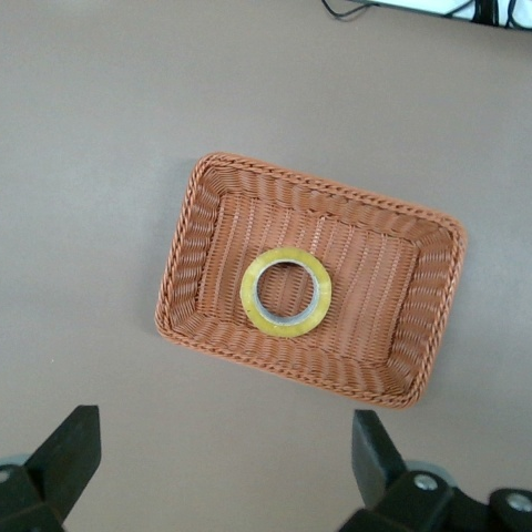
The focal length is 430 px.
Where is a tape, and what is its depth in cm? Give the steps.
Location: (276, 326)
Edges: (285, 247), (285, 337)
Size in pixels = 337 - 247 = 90 px
Real size ≈ 11.9 cm
Depth = focal length * real size / size in pixels = 430 * 11.9 / 90 = 56.9 cm
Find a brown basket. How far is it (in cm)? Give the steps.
Location: (391, 254)
Edges: (173, 242), (447, 318)
Size in pixels = sqrt((447 - 173)^2 + (318 - 242)^2) = 284 px
Real size ≈ 34.6 cm
Depth = focal length * real size / size in pixels = 430 * 34.6 / 284 = 52.4 cm
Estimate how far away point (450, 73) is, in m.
0.567
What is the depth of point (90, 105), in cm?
60.0
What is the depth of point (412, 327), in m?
0.551
